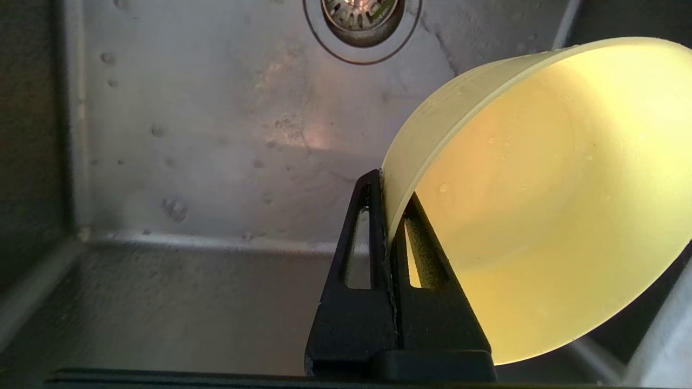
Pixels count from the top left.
1. Work out which of point x=266, y=227 and point x=487, y=298 is closer to the camera.
point x=487, y=298
2. Is it point x=332, y=159 or point x=477, y=242 that's closer to the camera?
point x=477, y=242
3. what depth is the bowl at x=540, y=200 at
~18.4 cm
4. Let me know the depth of point x=47, y=226.
~28.8 cm
